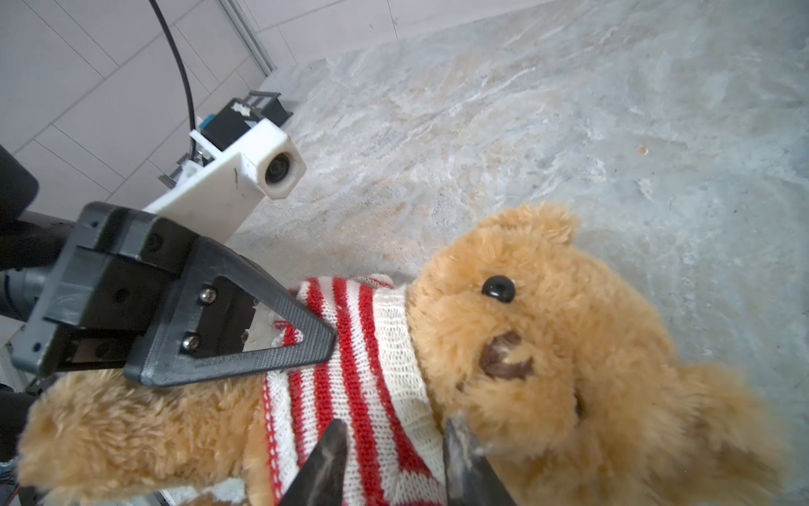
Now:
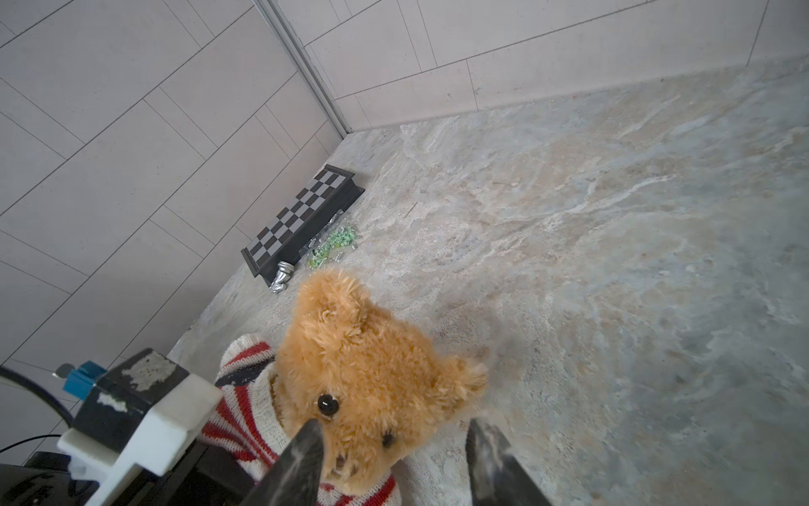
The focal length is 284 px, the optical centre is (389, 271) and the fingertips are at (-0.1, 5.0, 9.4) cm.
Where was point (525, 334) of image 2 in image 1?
[433, 186]
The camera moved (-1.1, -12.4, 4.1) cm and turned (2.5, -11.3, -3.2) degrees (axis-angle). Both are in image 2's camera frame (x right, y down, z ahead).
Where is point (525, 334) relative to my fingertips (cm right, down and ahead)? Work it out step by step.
In image 1: (433, 186)
Lens distortion: small, but non-square pixels can throw off triangulation
Depth: about 26.0 cm
Right of the camera: about 12.5 cm
Down from the camera: about 5.3 cm
From the fingertips = (right, down, depth) - fingertips = (12.5, 5.3, 26.0) - (-0.1, 5.0, 9.4) = (12.6, 0.3, 16.6) cm
Between the fingers? no
